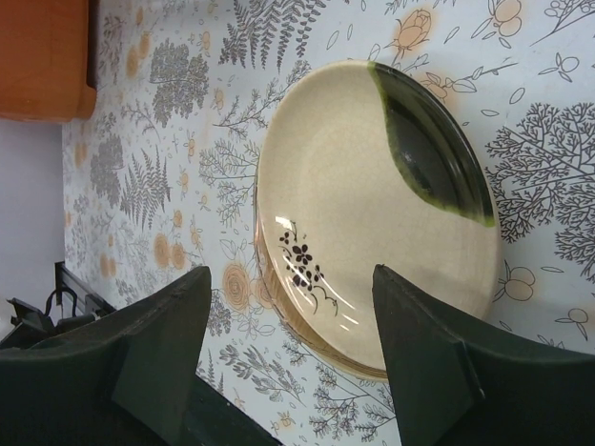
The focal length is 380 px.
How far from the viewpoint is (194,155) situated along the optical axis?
1.171ft

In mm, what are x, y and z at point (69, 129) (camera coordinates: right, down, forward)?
(-426, -175, 690)

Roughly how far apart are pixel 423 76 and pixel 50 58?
54.7 cm

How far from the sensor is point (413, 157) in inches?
6.32

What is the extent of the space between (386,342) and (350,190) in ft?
0.301

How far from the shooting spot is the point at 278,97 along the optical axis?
0.268 meters

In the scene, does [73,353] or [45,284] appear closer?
[73,353]

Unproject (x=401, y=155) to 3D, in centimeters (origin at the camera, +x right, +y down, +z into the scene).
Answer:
(4.6, -3.0, 16.6)

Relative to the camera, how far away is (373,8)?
0.208m

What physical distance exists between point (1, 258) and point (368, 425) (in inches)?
31.64

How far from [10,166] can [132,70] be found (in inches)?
17.08

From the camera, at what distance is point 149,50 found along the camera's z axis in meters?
0.422

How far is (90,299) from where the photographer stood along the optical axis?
62.9 centimetres

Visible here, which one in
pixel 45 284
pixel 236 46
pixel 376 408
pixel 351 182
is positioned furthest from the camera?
pixel 45 284

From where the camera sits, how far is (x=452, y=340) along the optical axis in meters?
0.076

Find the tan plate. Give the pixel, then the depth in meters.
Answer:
[371,212], 0.189 meters

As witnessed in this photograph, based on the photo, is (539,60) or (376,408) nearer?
(539,60)

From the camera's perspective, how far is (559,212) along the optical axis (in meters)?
0.150
